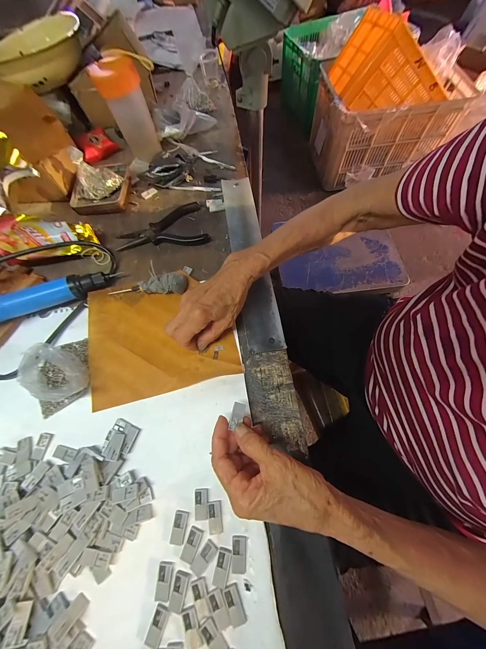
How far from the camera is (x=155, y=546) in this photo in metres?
0.24

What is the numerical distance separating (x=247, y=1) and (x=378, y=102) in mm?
1077

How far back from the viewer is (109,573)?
9.23 inches

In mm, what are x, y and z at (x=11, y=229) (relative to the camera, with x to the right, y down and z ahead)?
(-326, -134, 332)

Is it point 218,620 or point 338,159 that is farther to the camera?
point 338,159

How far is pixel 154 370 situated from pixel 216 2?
0.55 m

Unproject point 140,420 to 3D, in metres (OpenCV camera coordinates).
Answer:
(-0.125, 0.117, 0.288)

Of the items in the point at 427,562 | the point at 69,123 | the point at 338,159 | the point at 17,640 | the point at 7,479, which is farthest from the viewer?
the point at 338,159

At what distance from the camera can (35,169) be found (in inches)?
15.35

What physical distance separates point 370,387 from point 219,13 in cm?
61.3

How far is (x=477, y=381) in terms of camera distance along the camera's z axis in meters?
0.21

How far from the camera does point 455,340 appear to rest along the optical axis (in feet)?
0.75

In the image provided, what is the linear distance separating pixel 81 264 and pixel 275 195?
125.8 cm

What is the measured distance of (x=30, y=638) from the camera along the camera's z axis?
0.21m

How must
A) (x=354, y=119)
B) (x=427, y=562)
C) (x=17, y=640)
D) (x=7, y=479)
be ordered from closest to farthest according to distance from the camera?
(x=427, y=562)
(x=17, y=640)
(x=7, y=479)
(x=354, y=119)

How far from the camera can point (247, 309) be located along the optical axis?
32.7 cm

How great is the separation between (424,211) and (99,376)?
1.384 ft

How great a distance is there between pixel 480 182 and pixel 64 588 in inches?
20.89

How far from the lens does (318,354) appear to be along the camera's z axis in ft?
1.50

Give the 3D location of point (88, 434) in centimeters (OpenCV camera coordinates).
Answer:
(-18.7, 13.3, 28.7)

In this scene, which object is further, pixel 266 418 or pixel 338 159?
pixel 338 159

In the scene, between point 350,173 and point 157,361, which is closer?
point 157,361

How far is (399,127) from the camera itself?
1.06 metres
